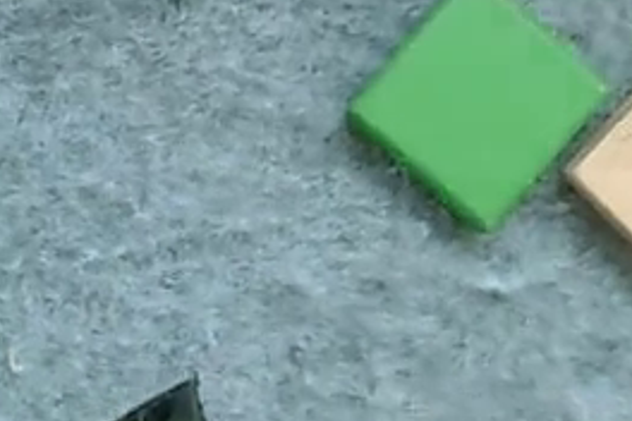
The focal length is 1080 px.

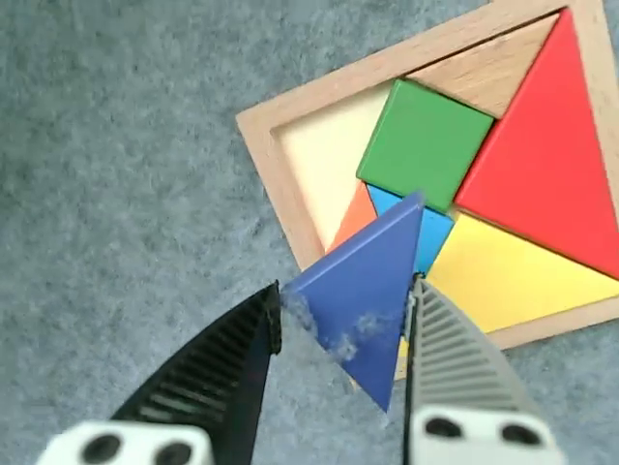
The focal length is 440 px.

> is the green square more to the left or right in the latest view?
Right
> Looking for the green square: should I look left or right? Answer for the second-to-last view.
Right
